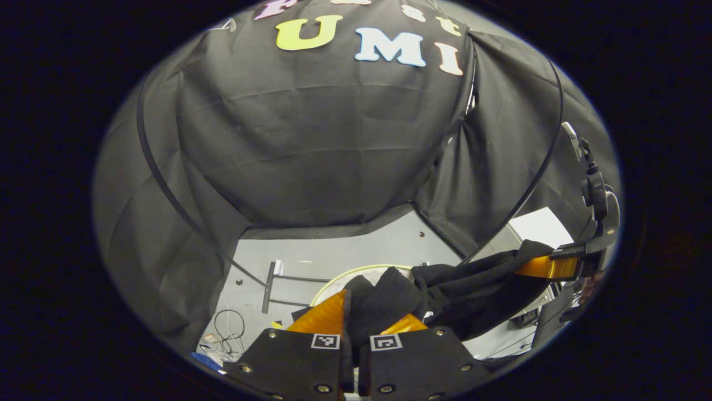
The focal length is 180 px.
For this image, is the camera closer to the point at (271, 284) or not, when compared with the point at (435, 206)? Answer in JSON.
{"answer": true}
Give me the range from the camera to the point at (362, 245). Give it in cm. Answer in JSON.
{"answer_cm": 93.9}
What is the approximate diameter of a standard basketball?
About 24 centimetres
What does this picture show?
The picture shows a gripper at work with a black cloth in an area enclosed by dark fabric that is decorated with colourful letters.
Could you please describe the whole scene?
A wide-angle view shows a gripper with black and orange fingers holding a piece of black cloth above a pale surface. Dark fabric hangs all around the area, and large colourful letters are attached to it near the top. Some cables lie at the lower left, and another device with an orange part is at the right.
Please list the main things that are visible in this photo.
Black cloth, gripper fingers, fiducial markers, colourful letters, dark fabric backdrop, cables
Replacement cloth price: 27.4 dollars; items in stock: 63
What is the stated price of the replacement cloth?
27.4 dollars
